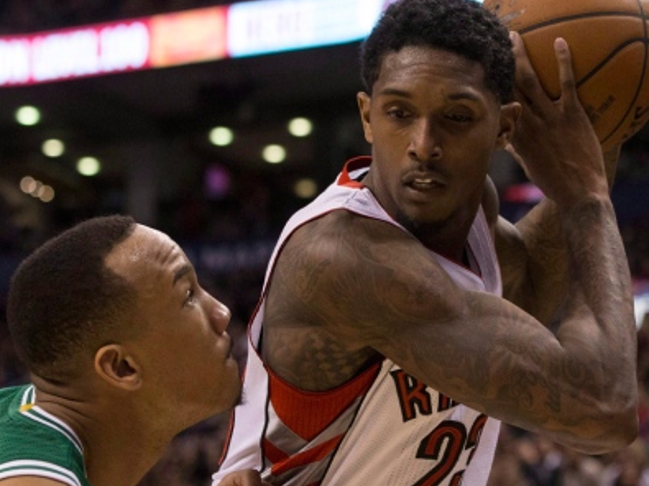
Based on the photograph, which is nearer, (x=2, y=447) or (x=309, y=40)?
(x=2, y=447)

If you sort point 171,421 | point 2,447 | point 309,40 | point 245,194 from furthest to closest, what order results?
point 245,194 → point 309,40 → point 171,421 → point 2,447

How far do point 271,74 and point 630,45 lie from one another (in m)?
15.8

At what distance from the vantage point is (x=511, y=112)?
2731 mm

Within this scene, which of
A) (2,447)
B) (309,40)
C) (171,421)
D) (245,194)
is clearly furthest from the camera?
(245,194)

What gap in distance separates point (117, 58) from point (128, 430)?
617 inches

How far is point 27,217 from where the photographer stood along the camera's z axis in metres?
23.2

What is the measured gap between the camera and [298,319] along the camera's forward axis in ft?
8.75

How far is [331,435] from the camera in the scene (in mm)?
2783

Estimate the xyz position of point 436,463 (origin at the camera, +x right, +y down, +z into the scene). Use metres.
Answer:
(0.25, 0.50, 2.82)

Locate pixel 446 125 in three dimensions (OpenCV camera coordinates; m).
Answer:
(0.25, -0.25, 2.59)

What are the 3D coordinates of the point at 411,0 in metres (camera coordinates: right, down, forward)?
(0.19, -0.53, 2.72)

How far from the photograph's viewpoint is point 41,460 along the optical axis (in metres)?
2.15

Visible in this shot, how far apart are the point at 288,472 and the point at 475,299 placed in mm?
653

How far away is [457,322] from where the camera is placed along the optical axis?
2.50m

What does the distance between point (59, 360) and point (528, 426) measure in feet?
3.13

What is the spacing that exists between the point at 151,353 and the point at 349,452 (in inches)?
22.6

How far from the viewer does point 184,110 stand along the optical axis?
67.4 feet

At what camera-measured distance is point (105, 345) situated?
239 centimetres

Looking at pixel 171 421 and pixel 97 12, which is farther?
pixel 97 12

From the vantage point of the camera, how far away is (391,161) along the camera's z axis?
2631 mm

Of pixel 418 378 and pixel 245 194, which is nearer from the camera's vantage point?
pixel 418 378

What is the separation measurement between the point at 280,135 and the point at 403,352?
18918 millimetres
